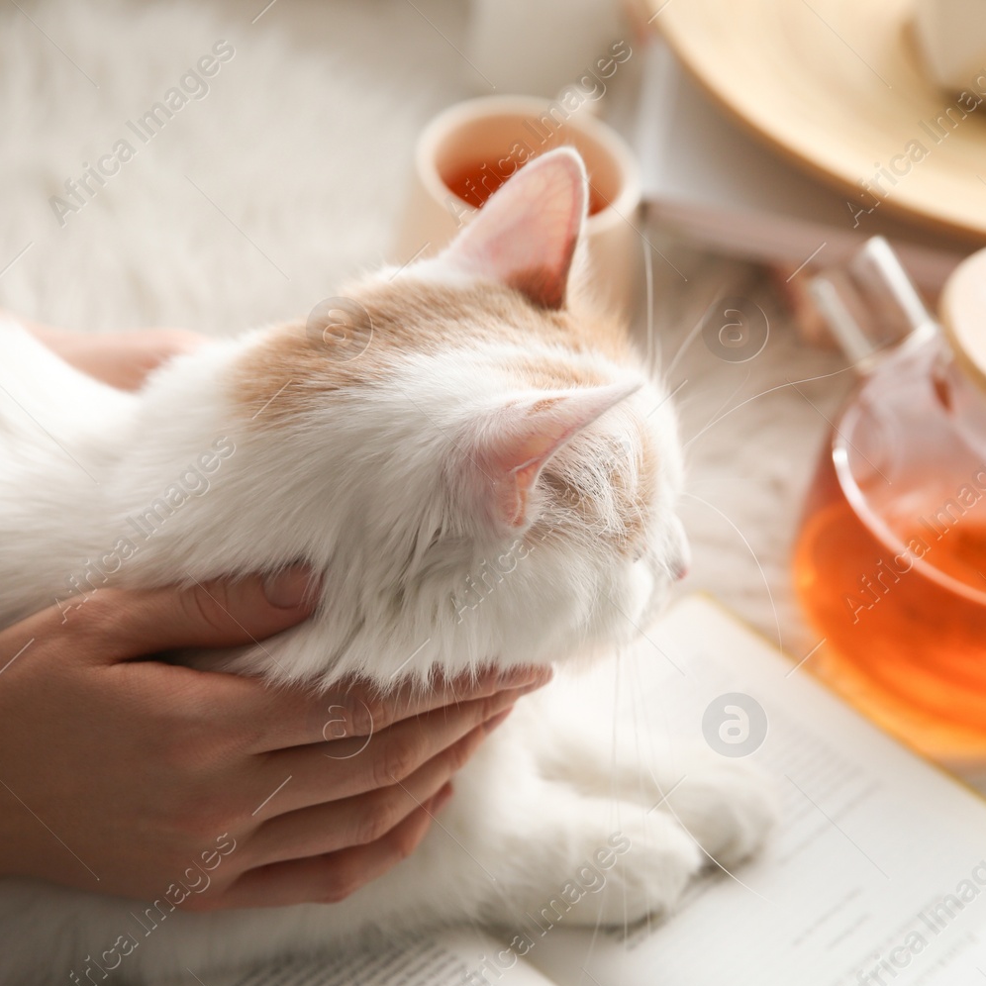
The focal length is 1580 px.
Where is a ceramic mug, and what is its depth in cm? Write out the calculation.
Pixel: (497, 153)
Opposite edges: (418, 147), (633, 214)
Apparent size = √((633 − 418)² + (214 − 147)²) = 225 px
Actual size ≈ 7.9 cm
Distance = focal length × actual size / apparent size = 1580 × 7.9 / 225 = 55.5 cm
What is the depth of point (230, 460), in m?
0.357
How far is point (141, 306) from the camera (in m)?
0.583
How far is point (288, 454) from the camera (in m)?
0.351
